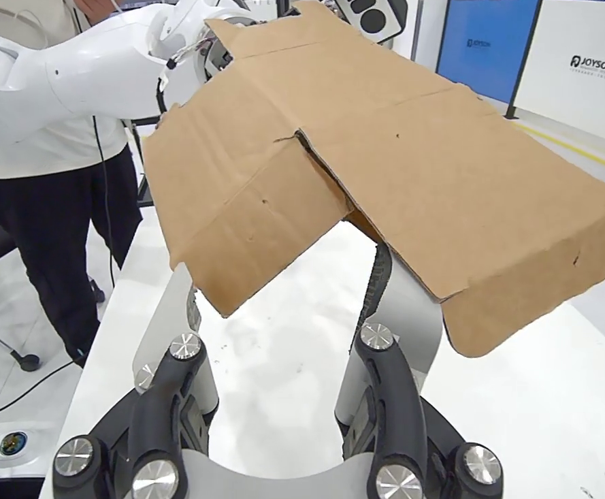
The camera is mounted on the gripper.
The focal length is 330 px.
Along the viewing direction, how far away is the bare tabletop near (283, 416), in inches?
12.0 inches

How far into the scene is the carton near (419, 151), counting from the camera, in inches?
5.0 inches

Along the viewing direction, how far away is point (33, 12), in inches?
20.3 inches

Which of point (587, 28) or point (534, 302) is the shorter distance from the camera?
Point (534, 302)

